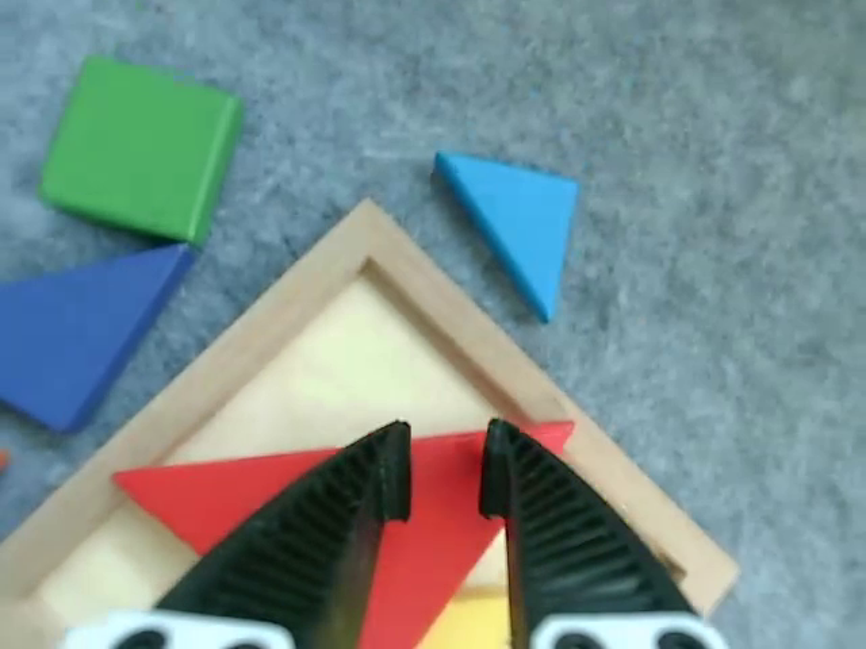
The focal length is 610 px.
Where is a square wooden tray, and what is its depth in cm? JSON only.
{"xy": [366, 338], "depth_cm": 14.3}
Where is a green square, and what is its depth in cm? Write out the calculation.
Pixel: (142, 148)
Edges: (117, 225), (165, 74)
Span in pixels = √((165 − 117)² + (225 − 74)²) = 158 px
Actual span ≈ 3.6 cm
Depth = focal length × actual span / span in pixels = 610 × 3.6 / 158 = 13.9 cm
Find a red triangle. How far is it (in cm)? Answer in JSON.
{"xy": [428, 553], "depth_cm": 12.4}
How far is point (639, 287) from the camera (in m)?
0.155
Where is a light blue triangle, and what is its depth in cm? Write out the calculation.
Pixel: (521, 208)
Edges: (488, 240), (574, 181)
Span in pixels = √((574 − 488)² + (240 − 181)²) = 104 px
Actual span ≈ 2.5 cm
Depth = focal length × actual span / span in pixels = 610 × 2.5 / 104 = 14.7 cm
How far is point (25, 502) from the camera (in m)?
0.133
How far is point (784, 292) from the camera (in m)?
0.159
